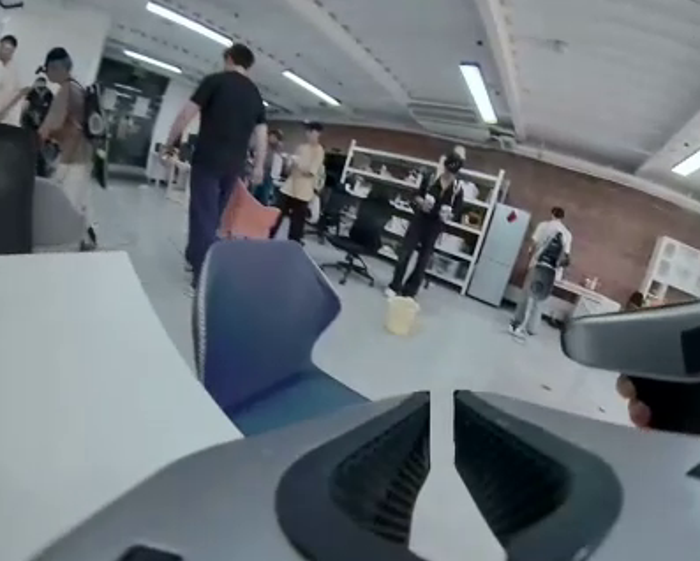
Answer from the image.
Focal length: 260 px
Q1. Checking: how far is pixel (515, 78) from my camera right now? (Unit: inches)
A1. About 81.3 in.

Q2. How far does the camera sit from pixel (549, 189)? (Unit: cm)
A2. It's about 318.9 cm away.

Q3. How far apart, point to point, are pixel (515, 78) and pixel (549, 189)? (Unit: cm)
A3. They're about 193.7 cm apart.

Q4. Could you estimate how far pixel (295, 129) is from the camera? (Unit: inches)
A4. 243.5 in, roughly.

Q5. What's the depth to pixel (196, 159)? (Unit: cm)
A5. Roughly 172.8 cm from the viewpoint.

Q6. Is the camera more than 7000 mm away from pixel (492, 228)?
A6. Nope

